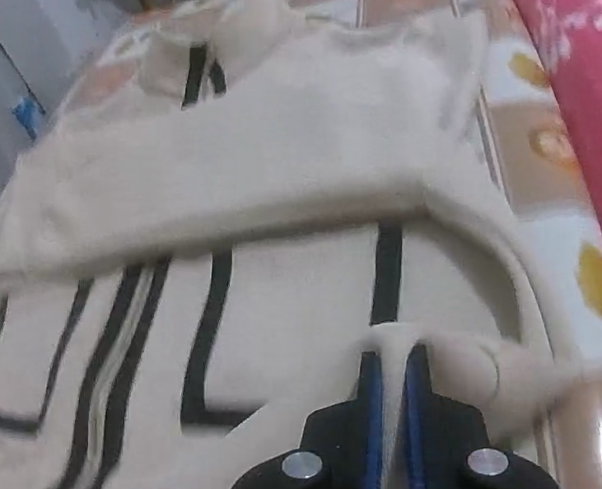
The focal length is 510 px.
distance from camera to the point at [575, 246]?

0.229 m.

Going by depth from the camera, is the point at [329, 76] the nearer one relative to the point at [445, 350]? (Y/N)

N.

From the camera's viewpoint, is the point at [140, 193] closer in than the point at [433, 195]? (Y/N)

N.

